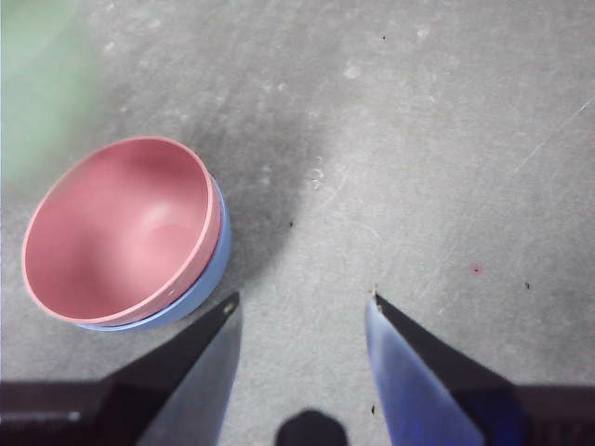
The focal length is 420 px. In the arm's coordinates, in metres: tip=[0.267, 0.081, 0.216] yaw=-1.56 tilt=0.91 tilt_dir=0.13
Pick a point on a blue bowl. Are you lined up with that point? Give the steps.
Blue bowl: at (205, 283)
Spot straight below the gripper: (342, 395)
Offset right in the picture ≈ -0.091 m
Offset up in the picture ≈ 0.067 m
Picture right, in the arm's axes = (cos(yaw), sin(yaw)) = (cos(-1.56), sin(-1.56)) = (0.011, -1.000)
Picture up, in the arm's axes = (-sin(yaw), cos(yaw)) = (1.000, 0.011)
Move = offset right * picture right + offset up * picture up = -0.091 * (0.011, -1.000) + 0.067 * (1.000, 0.011) = (0.066, 0.092) m
Target = tip + move = (0.267, 0.081) + (0.066, 0.092) = (0.333, 0.173) m
Length of the move = sqrt(0.066^2 + 0.092^2) = 0.113 m
Lined up (within 0.02 m)? 0.113 >= 0.02, so no
